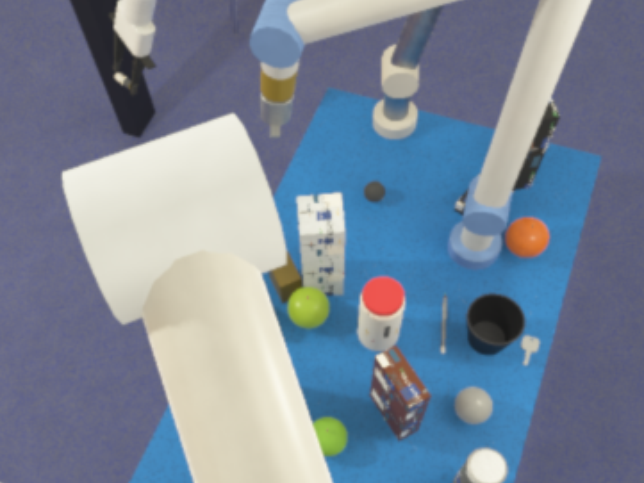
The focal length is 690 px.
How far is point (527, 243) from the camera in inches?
47.59

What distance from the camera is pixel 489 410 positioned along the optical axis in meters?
1.067

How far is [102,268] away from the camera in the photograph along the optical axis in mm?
405

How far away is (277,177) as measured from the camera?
91.21 inches

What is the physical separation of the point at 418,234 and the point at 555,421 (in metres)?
0.886

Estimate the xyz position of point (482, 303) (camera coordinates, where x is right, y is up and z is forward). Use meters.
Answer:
(0.259, -0.103, 1.148)

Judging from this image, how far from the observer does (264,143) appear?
7.852 feet

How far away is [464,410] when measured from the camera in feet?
3.494

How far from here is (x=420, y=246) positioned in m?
1.273

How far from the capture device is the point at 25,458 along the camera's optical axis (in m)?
1.826

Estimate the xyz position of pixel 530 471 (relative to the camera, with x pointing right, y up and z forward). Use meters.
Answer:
(0.537, -0.595, 1.805)

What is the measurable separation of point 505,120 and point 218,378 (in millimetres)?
680

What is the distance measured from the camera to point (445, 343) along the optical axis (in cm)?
116.9

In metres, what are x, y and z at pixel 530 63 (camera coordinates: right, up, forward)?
(0.246, 0.210, 0.868)
